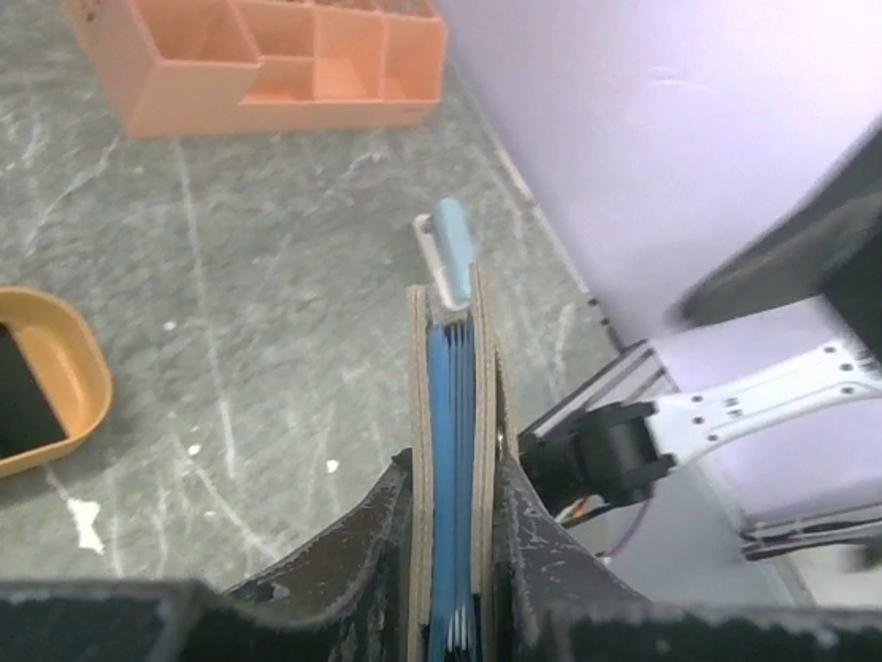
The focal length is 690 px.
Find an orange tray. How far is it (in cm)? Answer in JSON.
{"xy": [213, 67], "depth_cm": 50.3}
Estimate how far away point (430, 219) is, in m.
0.695
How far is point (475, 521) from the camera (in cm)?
10.6
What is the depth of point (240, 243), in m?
0.564
